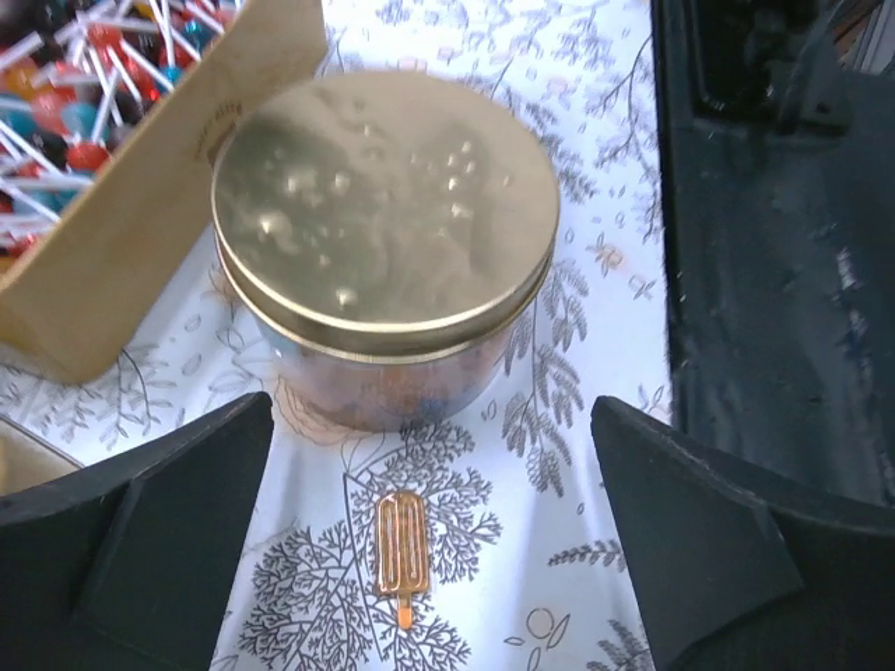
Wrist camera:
Question: Approach-axis distance from fingertips to the lid at 386,203, please. I need it in centimeters.
Answer: 2.0 centimeters ahead.

Question: Is the robot's tool lined up with the lid at 386,203, allowing 3.6 centimeters of error? (yes/no)
Answer: no

